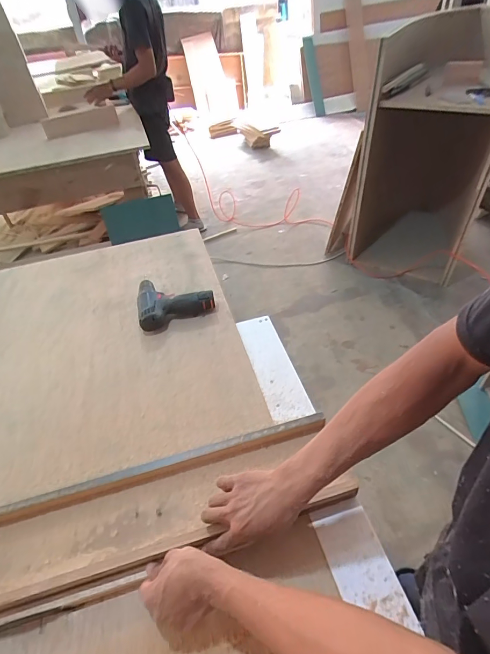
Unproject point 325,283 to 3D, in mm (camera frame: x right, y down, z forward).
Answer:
(472, -254, 2156)

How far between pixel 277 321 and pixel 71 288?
3.763ft

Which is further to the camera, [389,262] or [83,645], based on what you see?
[389,262]

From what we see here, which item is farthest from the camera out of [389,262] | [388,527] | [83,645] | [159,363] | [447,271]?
[389,262]

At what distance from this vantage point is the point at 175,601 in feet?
1.46

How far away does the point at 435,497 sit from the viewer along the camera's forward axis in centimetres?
130.9

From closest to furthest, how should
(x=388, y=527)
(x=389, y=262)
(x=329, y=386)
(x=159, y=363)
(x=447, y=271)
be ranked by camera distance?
(x=159, y=363) < (x=388, y=527) < (x=329, y=386) < (x=447, y=271) < (x=389, y=262)

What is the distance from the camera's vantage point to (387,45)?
57.23 inches

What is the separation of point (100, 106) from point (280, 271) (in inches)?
52.46

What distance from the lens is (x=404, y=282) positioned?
6.751ft

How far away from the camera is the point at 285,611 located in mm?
350

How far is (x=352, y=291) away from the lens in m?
2.10

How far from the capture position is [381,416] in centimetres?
42.5

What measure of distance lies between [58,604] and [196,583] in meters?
0.22

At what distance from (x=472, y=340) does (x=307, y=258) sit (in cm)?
200.0

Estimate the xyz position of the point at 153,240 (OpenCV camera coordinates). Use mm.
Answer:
(-283, -268, 1140)

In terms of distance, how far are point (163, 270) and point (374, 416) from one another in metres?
0.77

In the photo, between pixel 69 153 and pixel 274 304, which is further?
pixel 274 304

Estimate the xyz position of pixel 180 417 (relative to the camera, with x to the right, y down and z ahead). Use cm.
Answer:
(-12.6, 17.7, 72.0)

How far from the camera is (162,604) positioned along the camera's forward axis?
448 millimetres

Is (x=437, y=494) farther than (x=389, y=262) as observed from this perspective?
No

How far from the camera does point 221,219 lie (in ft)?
8.67

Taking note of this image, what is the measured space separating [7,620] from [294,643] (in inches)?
16.13
